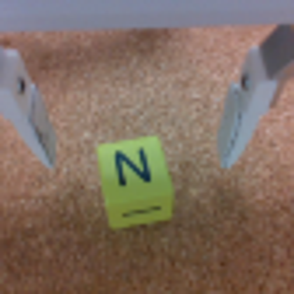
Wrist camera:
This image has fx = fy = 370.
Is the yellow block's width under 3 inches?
yes
